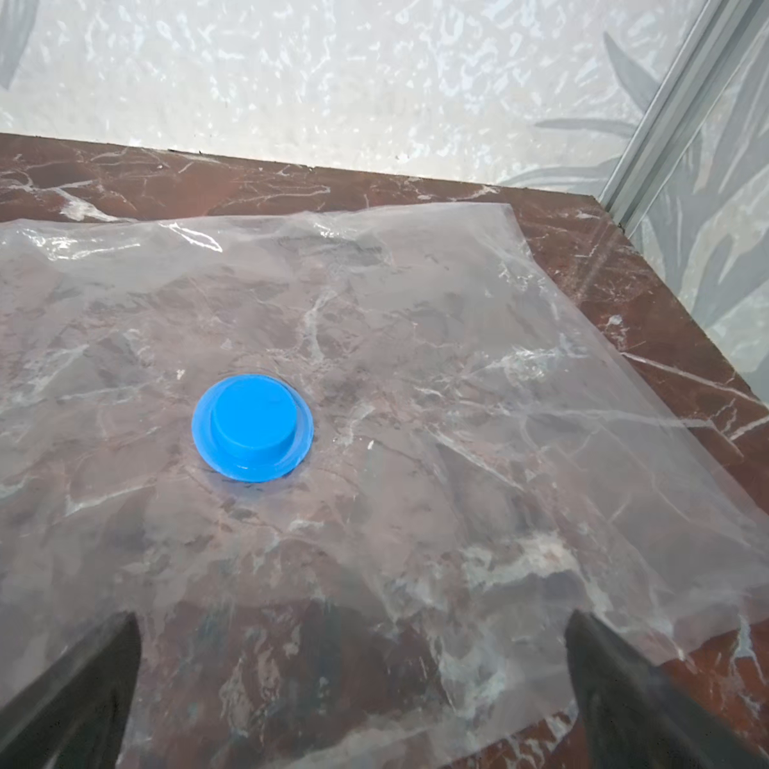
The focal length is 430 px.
The round blue valve cap lies roughly 10.5 cm from the fingertips.
